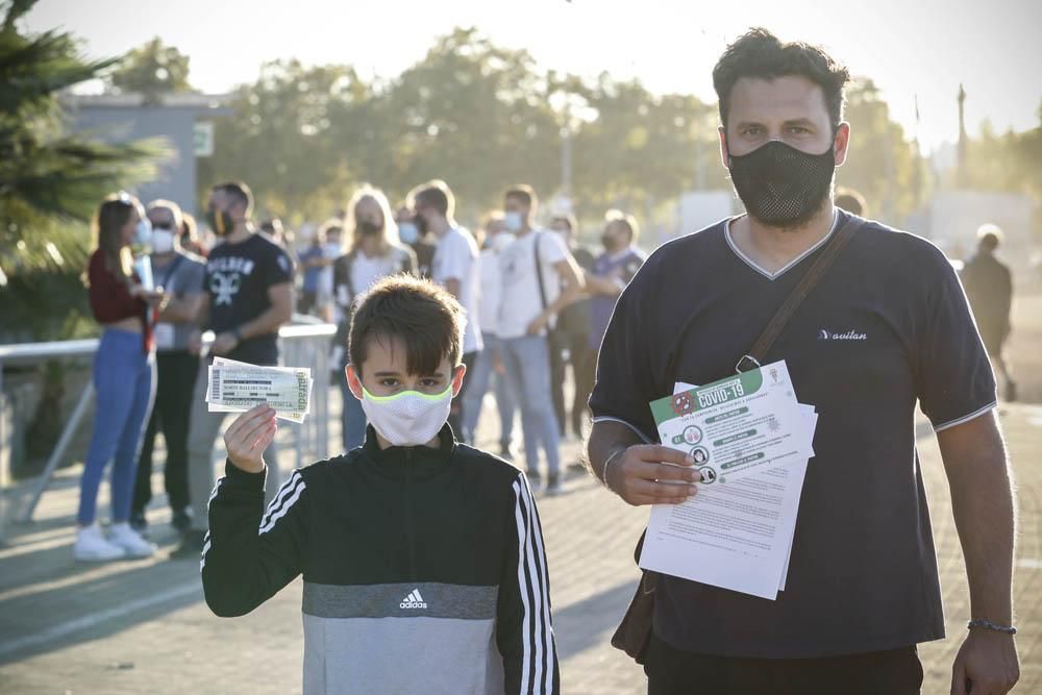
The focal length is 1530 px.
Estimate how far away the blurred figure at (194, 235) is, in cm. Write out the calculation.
Endpoints: (183, 212), (204, 257)
Physical size ≈ 37.3 cm
Apparent size = √((204 − 183)² + (257 − 212)²) = 50 px
Depth = focal length × physical size ÷ apparent size = 1530 × 37.3 ÷ 50 = 1141.4 cm
